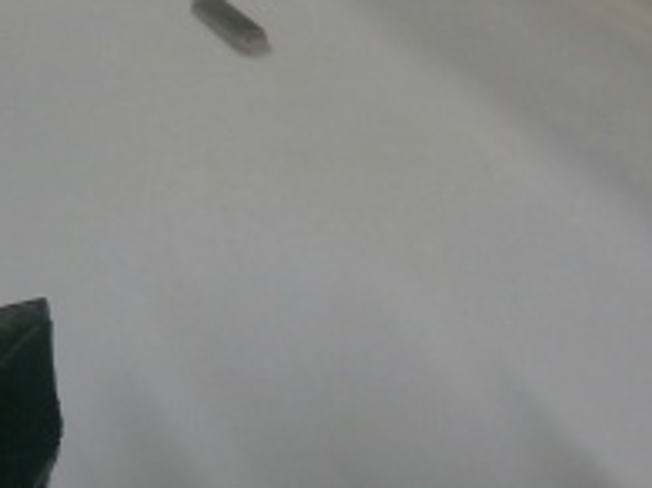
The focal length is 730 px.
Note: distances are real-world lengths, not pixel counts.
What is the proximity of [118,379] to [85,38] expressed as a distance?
0.491ft

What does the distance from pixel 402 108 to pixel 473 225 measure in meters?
0.058

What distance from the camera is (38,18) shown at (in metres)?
0.270

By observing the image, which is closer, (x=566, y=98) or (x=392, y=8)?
(x=566, y=98)

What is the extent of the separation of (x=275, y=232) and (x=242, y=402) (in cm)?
5.7

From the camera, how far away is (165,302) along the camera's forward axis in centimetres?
18.2

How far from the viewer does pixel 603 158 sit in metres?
0.245

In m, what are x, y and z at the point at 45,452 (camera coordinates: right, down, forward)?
(-0.033, 0.025, 0.082)

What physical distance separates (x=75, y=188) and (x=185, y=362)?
2.78 inches

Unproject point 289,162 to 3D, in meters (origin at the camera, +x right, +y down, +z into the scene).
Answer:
(-0.012, -0.025, 0.226)

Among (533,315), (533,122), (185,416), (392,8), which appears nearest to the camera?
(185,416)

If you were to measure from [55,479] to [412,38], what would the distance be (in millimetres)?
210

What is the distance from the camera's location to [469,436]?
0.537 feet

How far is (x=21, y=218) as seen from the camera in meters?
0.198

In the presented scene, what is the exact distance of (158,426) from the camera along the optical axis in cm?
15.7

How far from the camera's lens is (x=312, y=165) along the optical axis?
226 millimetres

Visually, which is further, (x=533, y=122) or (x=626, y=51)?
(x=626, y=51)

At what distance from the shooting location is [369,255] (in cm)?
20.1

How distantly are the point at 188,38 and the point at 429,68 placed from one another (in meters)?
0.089

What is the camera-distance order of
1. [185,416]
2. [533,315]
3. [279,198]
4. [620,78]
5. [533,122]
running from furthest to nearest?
[620,78], [533,122], [279,198], [533,315], [185,416]

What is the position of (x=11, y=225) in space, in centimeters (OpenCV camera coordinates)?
(-8.6, -0.5, 19.5)

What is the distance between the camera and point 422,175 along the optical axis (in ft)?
0.749

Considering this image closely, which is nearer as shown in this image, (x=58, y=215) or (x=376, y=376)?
(x=376, y=376)
